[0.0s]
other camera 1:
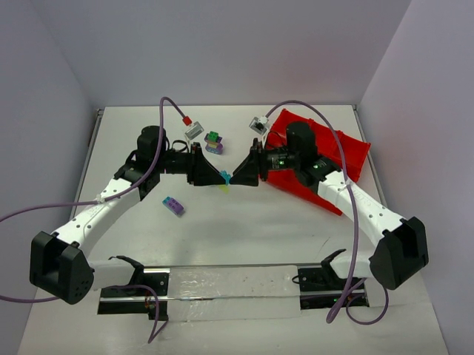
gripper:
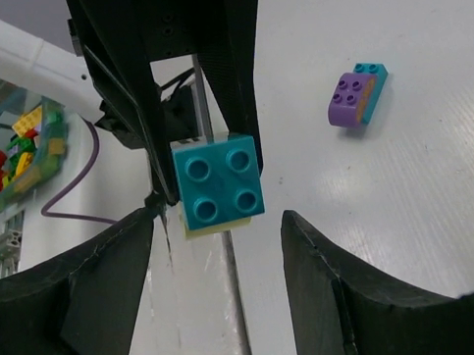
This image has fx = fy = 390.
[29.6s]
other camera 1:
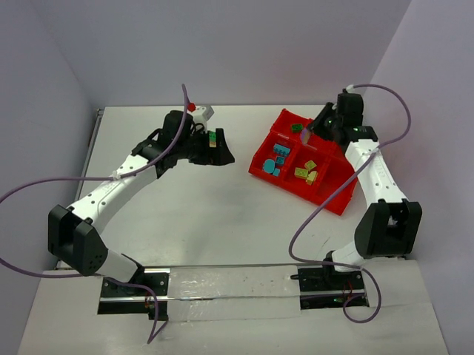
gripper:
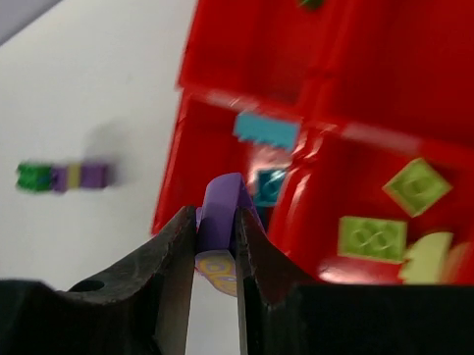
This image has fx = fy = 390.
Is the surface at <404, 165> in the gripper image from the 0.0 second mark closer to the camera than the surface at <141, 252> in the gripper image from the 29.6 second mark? No.
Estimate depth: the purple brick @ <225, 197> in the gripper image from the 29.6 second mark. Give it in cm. 15 cm.
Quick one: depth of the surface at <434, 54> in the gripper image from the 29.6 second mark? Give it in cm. 29 cm.
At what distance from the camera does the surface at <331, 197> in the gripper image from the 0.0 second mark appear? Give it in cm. 42 cm.
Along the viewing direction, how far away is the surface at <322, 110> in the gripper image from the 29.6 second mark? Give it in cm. 25 cm.
